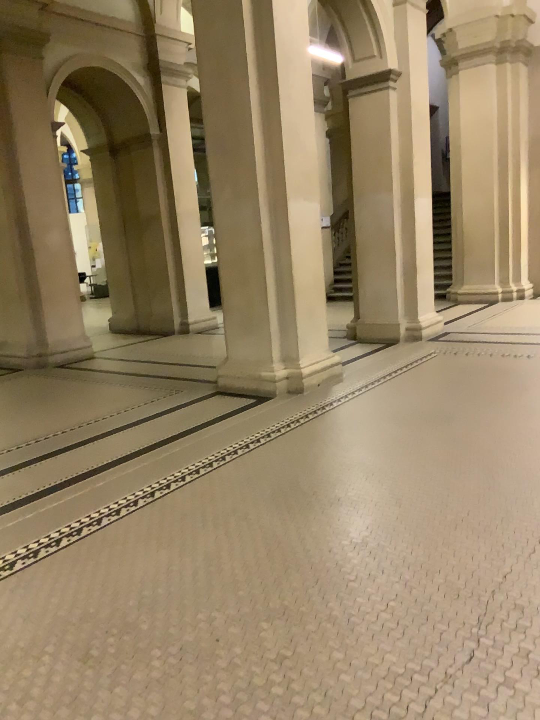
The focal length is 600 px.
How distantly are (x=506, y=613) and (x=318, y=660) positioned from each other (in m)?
0.71

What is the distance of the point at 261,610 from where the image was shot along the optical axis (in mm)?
2291

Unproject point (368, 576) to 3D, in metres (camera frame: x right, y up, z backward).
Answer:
(0.41, -0.92, -2.45)

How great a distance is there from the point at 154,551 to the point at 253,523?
0.50 metres

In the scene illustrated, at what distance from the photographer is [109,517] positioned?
3.23 m

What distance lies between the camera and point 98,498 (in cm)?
350

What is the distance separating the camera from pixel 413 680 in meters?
1.87

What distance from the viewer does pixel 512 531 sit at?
2.71 m

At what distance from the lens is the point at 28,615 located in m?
2.38

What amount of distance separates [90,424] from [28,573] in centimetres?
234

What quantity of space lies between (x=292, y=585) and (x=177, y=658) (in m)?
0.57

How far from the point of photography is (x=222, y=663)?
6.63 ft

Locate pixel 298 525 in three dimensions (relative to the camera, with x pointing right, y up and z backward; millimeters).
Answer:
(144, -854, -2943)

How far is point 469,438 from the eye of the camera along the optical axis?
3.94m

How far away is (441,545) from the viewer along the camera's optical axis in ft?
8.65

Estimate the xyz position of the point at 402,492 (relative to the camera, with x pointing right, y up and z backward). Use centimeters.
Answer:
(72, -75, -322)
